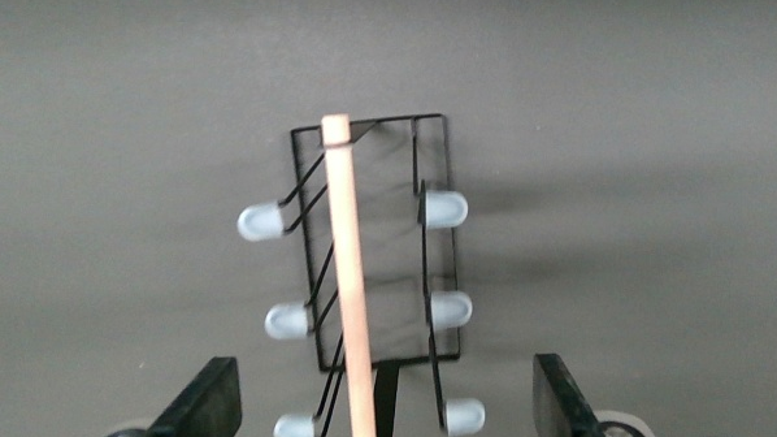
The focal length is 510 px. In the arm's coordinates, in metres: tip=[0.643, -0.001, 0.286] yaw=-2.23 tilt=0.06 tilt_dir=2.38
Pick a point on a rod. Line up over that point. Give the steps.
Rod: pixel (347, 298)
Going straight down, the gripper lands at: (410, 219)
Error right in the image ≈ -0.027 m
Error up in the image ≈ -0.002 m
Image right, in the arm's axes = (cos(yaw), sin(yaw)) = (cos(-2.23), sin(-2.23)) = (-0.612, -0.790)
Image up, in the arm's axes = (-sin(yaw), cos(yaw)) = (0.790, -0.612)
Move = error right × image right + error up × image up = -0.027 × (-0.612, -0.790) + (-0.002) × (0.790, -0.612) = (0.015, 0.023) m
Goal = tip + move = (0.643, -0.001) + (0.015, 0.023) = (0.658, 0.022) m
Length of the move = √(0.015² + 0.023²) = 0.027 m
Lined up before moving (within 0.02 m)? 0.027 ≥ 0.02, so no
